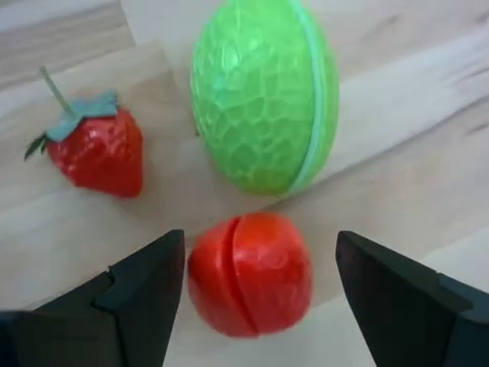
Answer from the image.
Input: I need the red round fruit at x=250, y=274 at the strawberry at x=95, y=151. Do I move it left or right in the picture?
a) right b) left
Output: b
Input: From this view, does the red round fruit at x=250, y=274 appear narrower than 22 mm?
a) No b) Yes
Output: a
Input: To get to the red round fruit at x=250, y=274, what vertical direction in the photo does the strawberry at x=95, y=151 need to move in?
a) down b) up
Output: a
